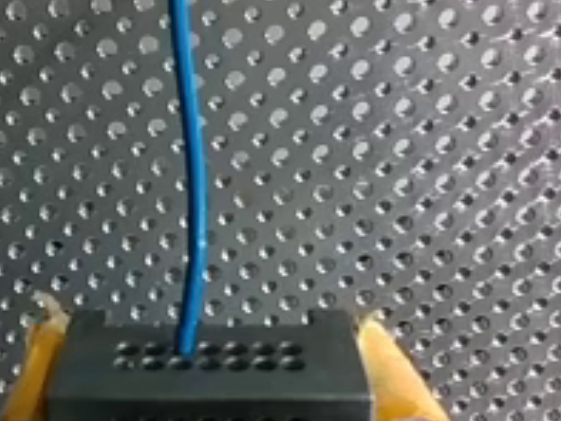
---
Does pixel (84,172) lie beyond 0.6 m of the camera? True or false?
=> False
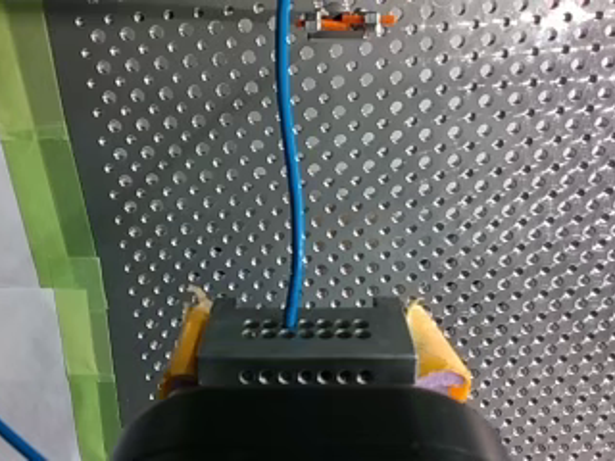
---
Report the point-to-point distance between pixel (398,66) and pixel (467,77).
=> Approximately 0.048 m
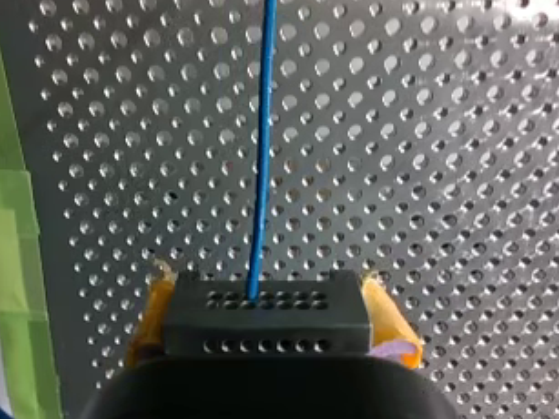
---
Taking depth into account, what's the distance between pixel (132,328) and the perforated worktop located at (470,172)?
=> Approximately 0.258 m
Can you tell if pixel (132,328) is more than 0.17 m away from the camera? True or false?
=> True
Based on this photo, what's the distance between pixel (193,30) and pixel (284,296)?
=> Approximately 0.245 m
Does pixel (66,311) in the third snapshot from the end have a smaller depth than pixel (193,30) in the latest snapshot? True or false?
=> False
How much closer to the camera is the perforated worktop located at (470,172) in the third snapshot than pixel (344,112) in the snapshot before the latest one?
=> 0.057 m
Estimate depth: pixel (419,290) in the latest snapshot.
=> Approximately 0.377 m
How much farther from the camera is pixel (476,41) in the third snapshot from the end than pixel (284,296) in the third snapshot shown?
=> 0.300 m
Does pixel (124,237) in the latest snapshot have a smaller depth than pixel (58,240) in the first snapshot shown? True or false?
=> True
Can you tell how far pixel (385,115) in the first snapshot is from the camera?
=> Approximately 0.425 m
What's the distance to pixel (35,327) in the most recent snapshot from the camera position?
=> Approximately 0.396 m
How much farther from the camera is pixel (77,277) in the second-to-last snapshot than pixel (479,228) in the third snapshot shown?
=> 0.094 m
